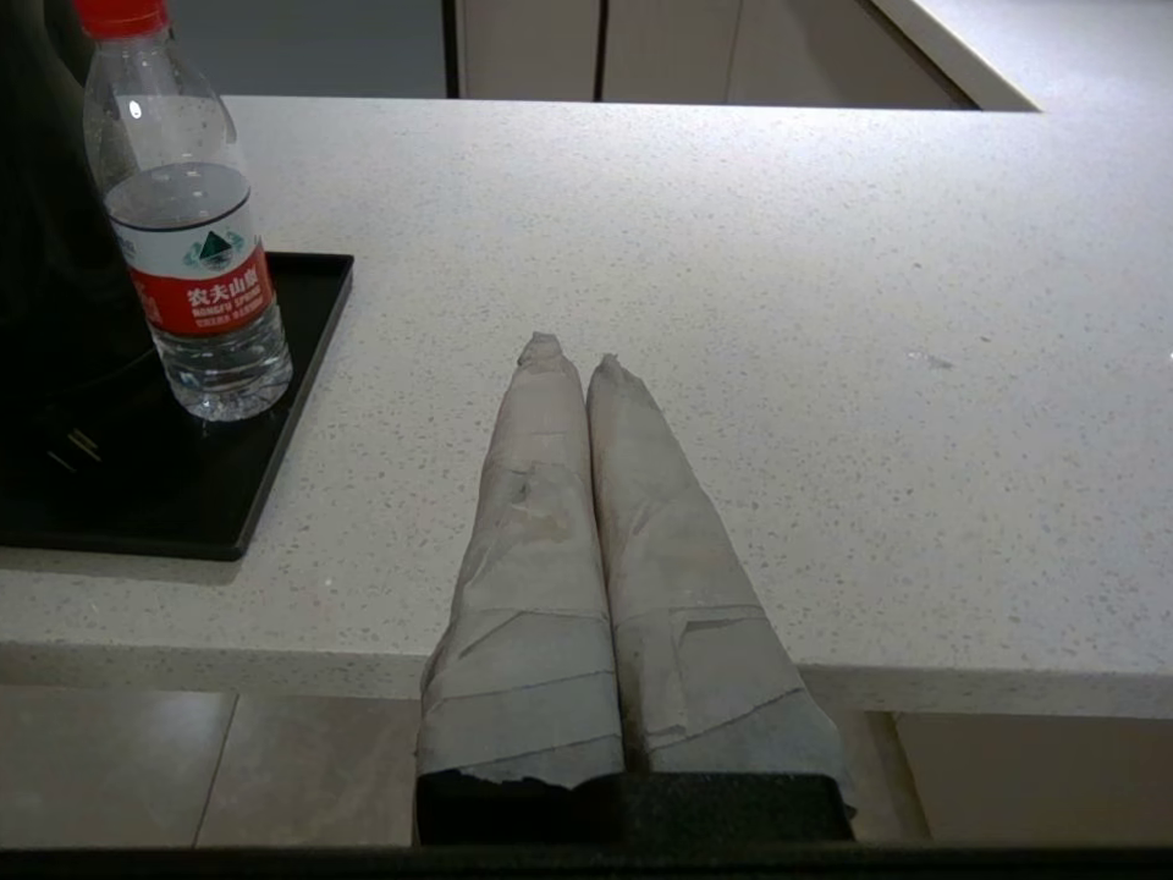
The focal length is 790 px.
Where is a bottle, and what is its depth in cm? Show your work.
Pixel: (166, 166)
Edges: (111, 222), (248, 186)
Apparent span = sqrt((248 - 111)**2 + (222 - 186)**2) = 142 px
Actual span ~ 6.2 cm
Distance from the camera = focal length * actual span / apparent span = 790 * 6.2 / 142 = 34.5 cm
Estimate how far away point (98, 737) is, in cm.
112.6
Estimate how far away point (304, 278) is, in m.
0.521
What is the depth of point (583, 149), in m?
0.667
